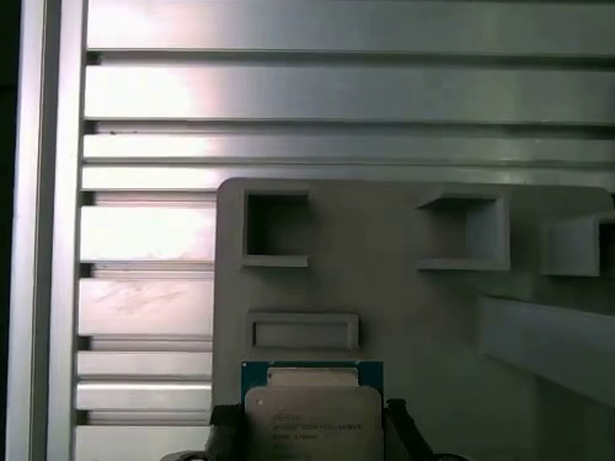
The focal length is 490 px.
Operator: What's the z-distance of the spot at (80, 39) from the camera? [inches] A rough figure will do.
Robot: Around 11 inches.
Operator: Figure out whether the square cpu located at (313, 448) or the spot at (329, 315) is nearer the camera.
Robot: The square cpu located at (313, 448) is nearer the lens.
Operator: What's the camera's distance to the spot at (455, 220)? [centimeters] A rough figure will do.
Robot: 27 centimeters from the camera.
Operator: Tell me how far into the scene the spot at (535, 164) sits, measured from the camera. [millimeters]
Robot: It's 283 millimeters away.
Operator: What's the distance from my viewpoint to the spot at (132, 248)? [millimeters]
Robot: Estimated at 264 millimeters.
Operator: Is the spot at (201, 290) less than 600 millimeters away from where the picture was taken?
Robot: yep
